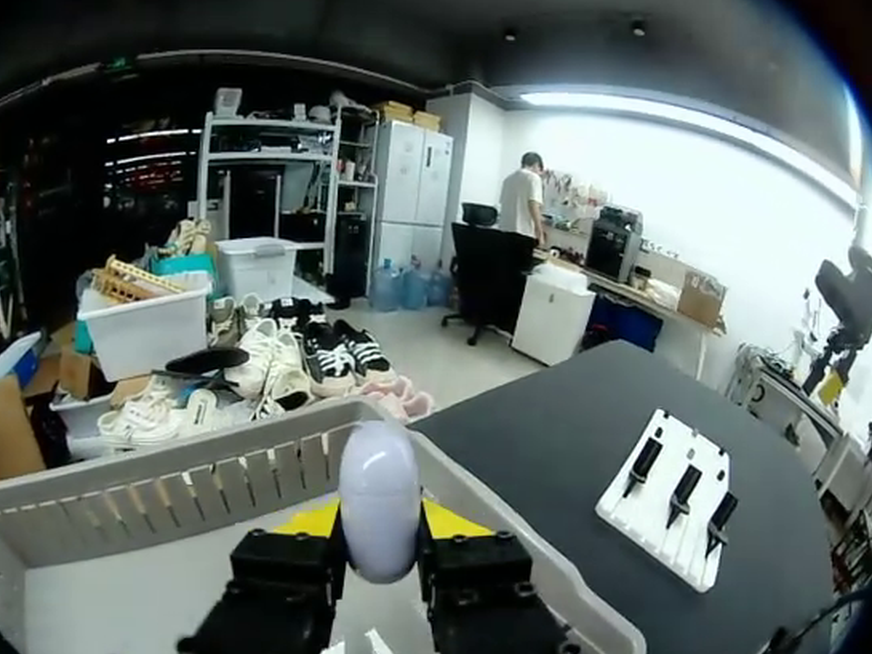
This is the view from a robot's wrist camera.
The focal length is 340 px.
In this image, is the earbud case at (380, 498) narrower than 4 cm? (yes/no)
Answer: Yes.
